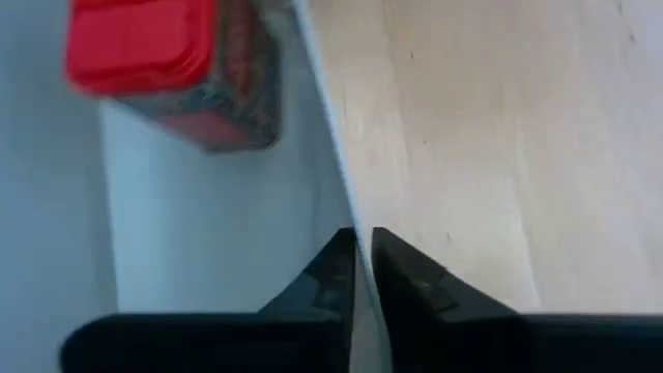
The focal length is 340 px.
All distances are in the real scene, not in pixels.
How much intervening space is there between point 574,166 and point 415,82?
85mm

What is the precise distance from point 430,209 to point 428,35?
3.64 inches

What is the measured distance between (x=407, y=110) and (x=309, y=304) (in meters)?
0.135

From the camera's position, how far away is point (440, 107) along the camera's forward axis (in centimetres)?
17.1

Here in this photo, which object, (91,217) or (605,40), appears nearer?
(605,40)

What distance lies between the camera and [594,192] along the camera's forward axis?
15.3 cm

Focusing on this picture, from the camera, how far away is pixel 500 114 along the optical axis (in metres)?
0.166

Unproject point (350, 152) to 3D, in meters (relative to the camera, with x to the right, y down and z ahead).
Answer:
(0.010, -0.017, 0.173)

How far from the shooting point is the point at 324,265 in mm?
77

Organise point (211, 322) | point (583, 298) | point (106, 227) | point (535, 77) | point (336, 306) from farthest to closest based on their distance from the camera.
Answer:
point (106, 227), point (535, 77), point (583, 298), point (336, 306), point (211, 322)

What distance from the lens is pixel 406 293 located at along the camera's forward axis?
76 millimetres

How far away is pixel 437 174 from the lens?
6.50 inches

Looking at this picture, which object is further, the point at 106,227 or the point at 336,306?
the point at 106,227

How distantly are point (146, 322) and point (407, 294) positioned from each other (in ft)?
0.177

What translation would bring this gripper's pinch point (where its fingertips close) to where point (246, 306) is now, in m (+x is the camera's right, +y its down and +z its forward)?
(-0.053, 0.040, 0.058)

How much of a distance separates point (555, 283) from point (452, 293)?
11.7 centimetres

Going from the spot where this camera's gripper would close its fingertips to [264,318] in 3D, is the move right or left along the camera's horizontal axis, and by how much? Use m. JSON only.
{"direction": "left", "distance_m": 0.018}

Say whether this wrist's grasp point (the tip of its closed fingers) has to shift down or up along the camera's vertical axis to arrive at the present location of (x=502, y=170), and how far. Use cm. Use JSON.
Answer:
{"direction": "up", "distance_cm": 2.6}

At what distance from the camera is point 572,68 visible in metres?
0.164

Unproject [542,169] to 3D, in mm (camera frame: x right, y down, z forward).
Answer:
(99, -8, 158)

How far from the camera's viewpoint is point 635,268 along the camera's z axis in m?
0.145

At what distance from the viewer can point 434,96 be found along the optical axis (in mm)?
172

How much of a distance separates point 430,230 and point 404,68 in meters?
0.085

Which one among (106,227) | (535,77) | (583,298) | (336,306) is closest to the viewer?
(336,306)

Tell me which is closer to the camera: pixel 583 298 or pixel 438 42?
pixel 583 298

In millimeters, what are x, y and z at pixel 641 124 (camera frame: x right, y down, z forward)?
(143, -29, 155)

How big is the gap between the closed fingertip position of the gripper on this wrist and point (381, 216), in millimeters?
58
